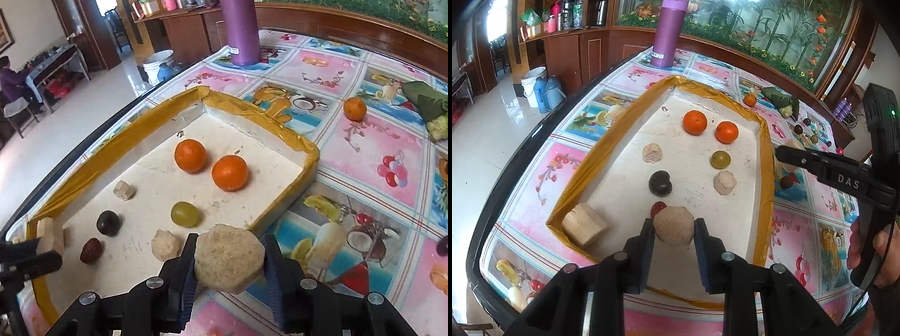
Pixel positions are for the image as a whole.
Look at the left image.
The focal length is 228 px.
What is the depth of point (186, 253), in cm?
9.9
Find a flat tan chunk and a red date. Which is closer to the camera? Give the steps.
Flat tan chunk: at (229, 263), depth: about 9.7 cm
Red date: at (91, 251), depth: about 19.3 cm
Compare the depths: 9.7 < 19.3
Closer: flat tan chunk
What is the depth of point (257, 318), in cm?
15.1
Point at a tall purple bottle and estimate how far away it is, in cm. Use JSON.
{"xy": [240, 13], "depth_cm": 32.8}
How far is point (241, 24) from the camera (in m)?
0.34
